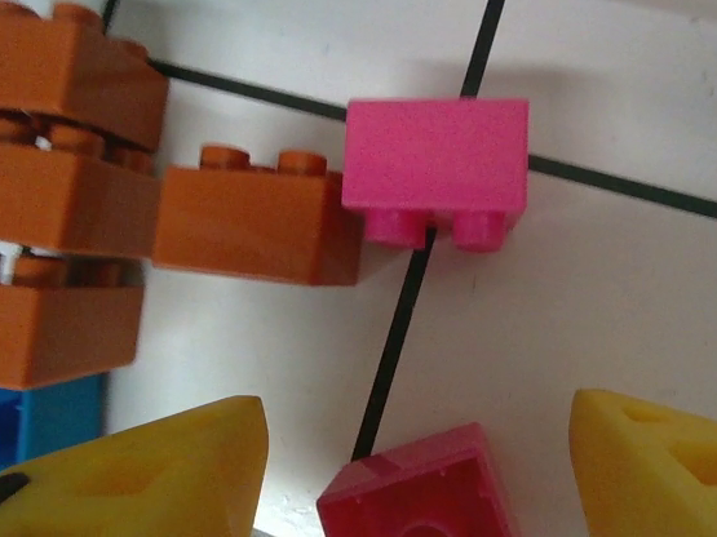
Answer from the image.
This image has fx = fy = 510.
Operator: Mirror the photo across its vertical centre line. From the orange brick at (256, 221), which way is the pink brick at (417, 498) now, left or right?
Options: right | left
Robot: left
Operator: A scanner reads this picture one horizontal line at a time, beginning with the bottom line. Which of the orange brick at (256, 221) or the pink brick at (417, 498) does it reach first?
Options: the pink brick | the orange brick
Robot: the pink brick
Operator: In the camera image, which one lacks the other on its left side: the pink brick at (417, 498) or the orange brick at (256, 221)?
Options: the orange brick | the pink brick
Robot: the orange brick
